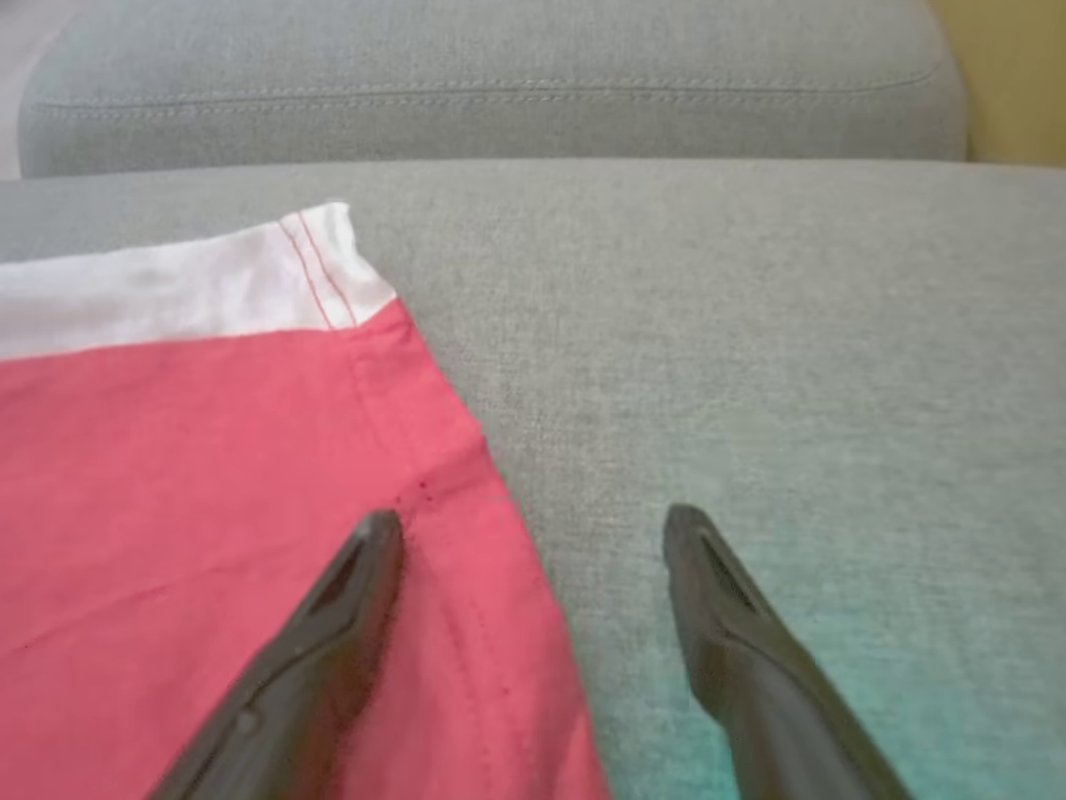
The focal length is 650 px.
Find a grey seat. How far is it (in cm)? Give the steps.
Location: (250, 57)
Edge pixels: (41, 64), (945, 47)
Span in the image = sqrt((945 - 41)**2 + (64 - 47)**2) = 904 px
Physical span ~ 50.6 cm
Depth = focal length * physical span / span in the image = 650 * 50.6 / 904 = 36.4 cm
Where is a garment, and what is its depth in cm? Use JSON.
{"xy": [40, 464], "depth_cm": 12.4}
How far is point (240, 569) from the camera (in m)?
0.108
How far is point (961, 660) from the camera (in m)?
0.103
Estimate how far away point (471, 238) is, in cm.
17.7
